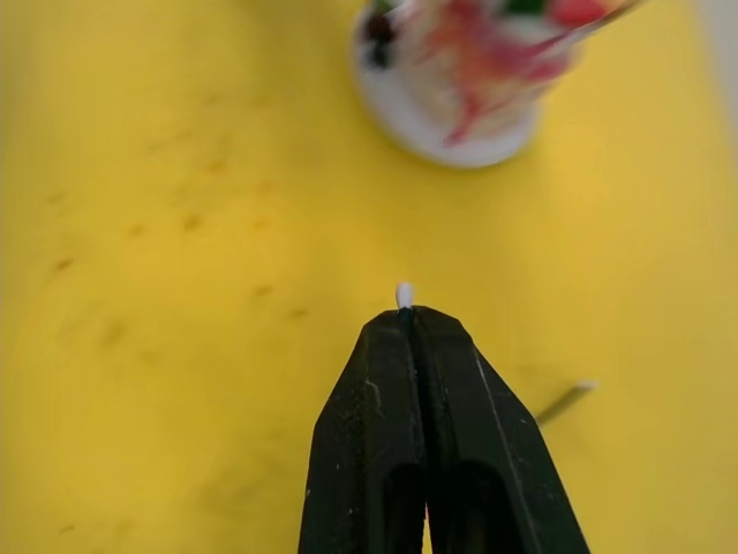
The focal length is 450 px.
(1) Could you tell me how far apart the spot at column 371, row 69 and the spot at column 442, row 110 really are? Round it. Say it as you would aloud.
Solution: Five centimetres.
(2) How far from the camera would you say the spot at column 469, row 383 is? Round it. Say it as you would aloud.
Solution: Seven centimetres.
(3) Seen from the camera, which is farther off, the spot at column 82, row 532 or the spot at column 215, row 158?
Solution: The spot at column 215, row 158.
